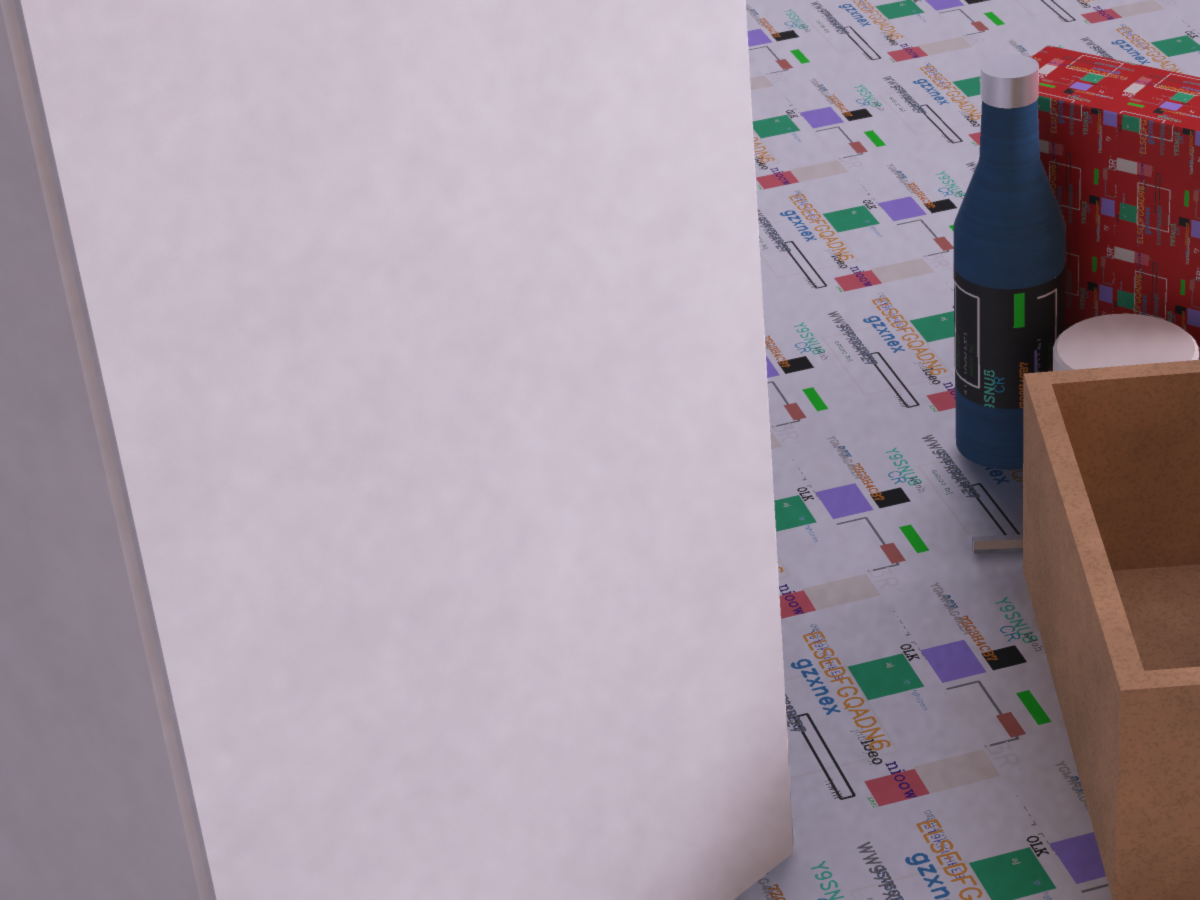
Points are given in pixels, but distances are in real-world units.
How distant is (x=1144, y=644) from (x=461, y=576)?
0.469 m

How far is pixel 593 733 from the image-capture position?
1.034m

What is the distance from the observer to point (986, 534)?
4.515 feet

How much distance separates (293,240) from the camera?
0.829 meters

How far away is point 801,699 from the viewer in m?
1.269

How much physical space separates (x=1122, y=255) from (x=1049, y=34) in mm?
584

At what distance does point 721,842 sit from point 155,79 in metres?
0.496

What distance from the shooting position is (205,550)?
846mm

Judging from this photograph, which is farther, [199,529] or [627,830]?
[627,830]

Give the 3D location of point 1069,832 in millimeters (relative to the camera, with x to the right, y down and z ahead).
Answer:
(215, 175, 1170)

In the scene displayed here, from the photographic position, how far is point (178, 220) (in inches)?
31.18

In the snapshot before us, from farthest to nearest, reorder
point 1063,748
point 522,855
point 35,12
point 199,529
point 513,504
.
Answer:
point 1063,748, point 522,855, point 513,504, point 199,529, point 35,12

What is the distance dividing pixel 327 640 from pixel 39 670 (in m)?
0.107

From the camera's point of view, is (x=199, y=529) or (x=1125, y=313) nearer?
(x=199, y=529)

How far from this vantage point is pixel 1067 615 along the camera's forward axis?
1198mm

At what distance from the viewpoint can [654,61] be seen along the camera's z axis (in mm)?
927

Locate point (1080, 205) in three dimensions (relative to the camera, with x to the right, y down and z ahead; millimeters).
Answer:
(260, -132, 1383)
